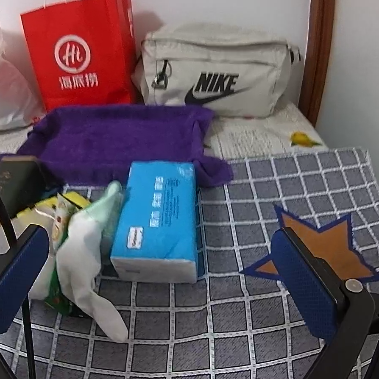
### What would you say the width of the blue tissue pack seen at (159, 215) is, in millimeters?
around 89 mm

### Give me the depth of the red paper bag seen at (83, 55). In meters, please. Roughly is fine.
around 0.51 m

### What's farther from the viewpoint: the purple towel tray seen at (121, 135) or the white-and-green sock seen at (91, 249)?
the purple towel tray

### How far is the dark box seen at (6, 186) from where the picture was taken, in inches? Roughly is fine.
around 13 in

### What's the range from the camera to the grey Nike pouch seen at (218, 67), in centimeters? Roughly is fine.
around 52 cm

